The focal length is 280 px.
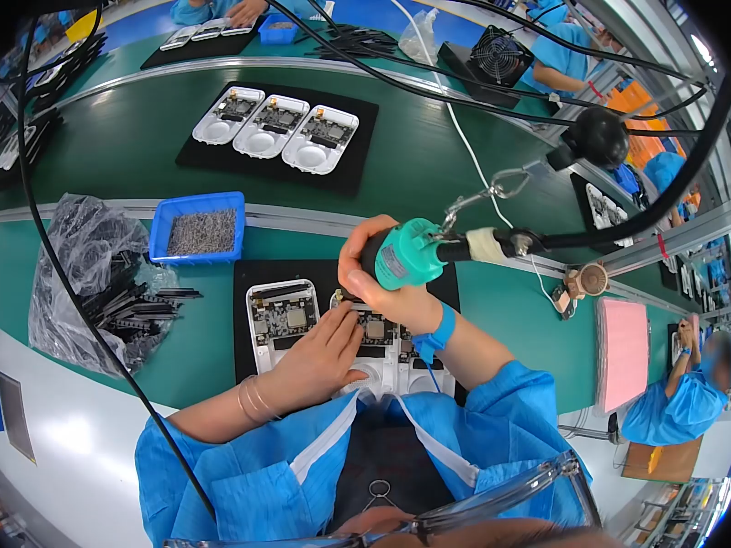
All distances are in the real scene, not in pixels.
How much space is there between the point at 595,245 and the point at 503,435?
66.7 cm

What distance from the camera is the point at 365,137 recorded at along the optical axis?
48.8cm

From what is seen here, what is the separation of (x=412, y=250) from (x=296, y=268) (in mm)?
252

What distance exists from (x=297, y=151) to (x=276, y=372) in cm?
35.6

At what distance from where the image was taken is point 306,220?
0.423 meters

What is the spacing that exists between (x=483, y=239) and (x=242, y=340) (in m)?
0.324

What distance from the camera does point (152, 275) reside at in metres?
0.350

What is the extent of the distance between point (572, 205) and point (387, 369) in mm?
653

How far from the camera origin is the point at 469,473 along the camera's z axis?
0.163 metres

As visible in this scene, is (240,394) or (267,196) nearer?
(240,394)

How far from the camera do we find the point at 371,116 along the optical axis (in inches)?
20.11

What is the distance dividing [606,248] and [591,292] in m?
0.310

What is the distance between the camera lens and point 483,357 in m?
0.305

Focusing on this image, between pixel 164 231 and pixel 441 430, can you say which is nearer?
pixel 441 430

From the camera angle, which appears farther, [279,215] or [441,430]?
[279,215]

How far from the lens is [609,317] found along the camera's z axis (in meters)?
0.493

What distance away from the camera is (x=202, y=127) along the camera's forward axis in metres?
0.416

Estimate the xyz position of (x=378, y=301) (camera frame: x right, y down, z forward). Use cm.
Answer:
(1.0, 2.1, 21.5)

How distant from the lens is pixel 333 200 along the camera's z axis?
1.464 feet

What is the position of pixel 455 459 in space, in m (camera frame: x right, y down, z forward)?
(0.072, 0.143, 0.175)

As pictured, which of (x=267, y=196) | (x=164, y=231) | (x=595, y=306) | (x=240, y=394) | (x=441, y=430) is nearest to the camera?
(x=441, y=430)

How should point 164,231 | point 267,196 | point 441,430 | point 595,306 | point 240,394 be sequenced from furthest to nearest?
point 595,306, point 267,196, point 164,231, point 240,394, point 441,430

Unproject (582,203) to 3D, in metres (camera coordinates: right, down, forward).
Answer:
(0.607, -0.208, 0.595)
